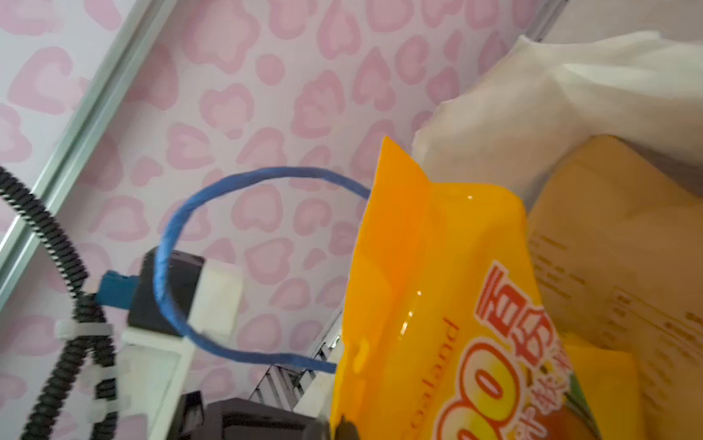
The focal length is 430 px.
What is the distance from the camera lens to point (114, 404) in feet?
0.576

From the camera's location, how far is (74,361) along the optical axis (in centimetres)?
16.9

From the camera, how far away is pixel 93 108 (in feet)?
1.316

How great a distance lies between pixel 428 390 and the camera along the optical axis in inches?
4.29

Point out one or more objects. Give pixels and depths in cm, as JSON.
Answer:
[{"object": "yellow packet", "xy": [447, 324], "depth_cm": 11.4}]

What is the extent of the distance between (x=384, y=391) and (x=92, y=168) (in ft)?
1.546

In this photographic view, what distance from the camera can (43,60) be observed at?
39.9 cm

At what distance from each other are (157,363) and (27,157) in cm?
37.7

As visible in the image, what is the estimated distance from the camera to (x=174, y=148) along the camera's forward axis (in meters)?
0.489

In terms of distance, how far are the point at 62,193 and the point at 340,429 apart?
44.3 cm

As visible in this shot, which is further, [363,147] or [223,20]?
[363,147]

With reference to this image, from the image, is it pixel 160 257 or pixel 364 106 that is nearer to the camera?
pixel 160 257

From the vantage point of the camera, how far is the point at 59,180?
416 millimetres

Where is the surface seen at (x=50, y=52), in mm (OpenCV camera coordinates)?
(-296, -154, 398)

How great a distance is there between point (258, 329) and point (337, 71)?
1.216 feet

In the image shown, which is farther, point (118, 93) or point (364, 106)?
point (364, 106)

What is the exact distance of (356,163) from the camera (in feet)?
1.995

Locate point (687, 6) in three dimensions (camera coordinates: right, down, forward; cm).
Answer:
(33.5, -20.2, 44.2)
